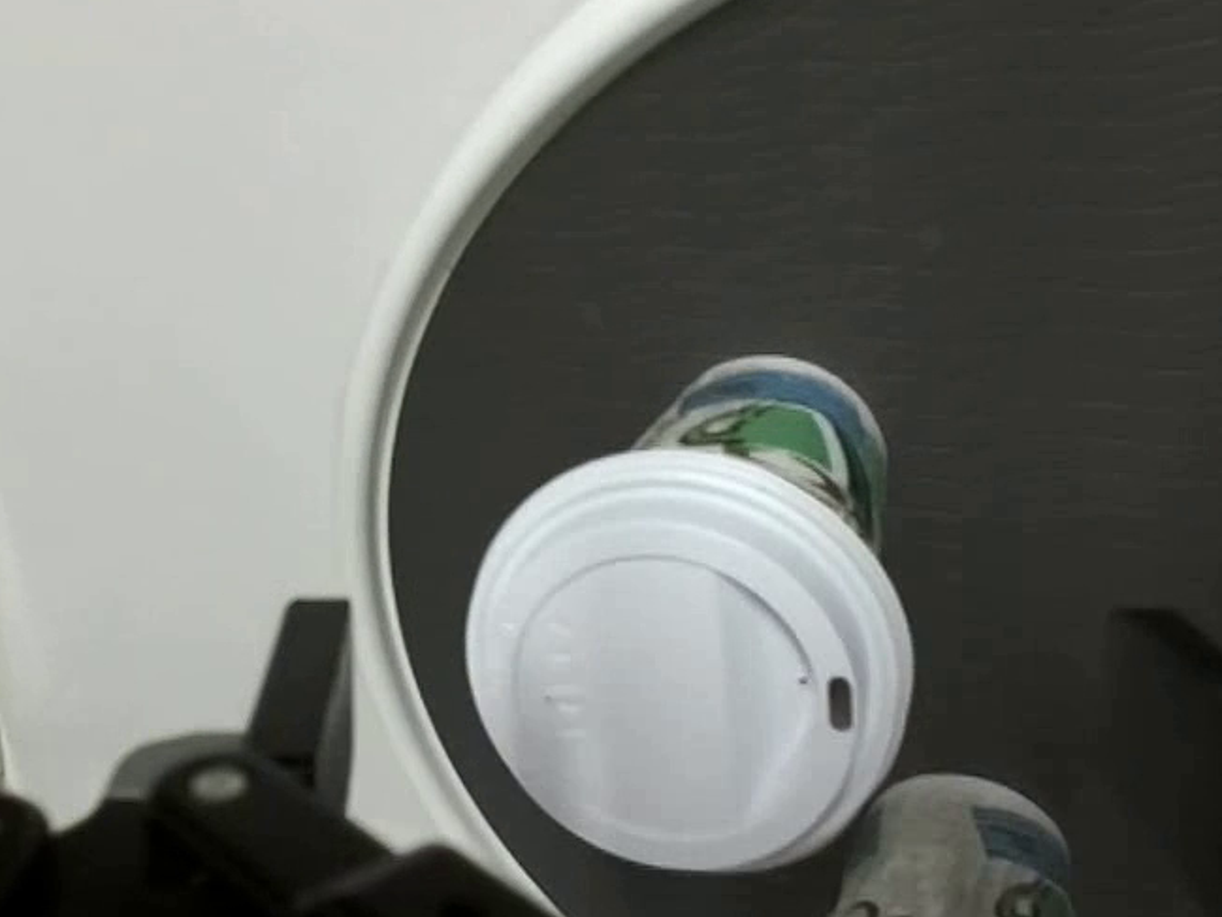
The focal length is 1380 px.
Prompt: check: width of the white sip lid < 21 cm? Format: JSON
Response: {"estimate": true}

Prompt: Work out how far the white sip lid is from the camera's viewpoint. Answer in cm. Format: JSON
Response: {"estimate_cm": 26.6}

